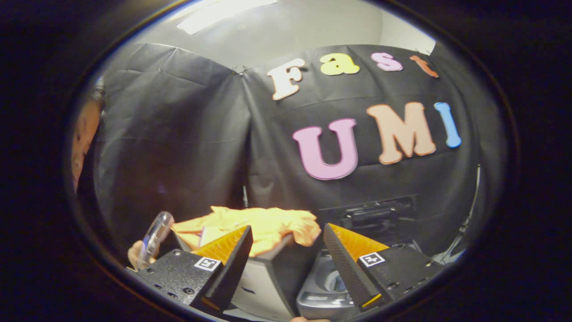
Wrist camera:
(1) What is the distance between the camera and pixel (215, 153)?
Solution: Around 0.621 meters
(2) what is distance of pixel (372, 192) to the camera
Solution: Around 0.574 meters
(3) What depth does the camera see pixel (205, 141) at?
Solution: Around 0.590 meters
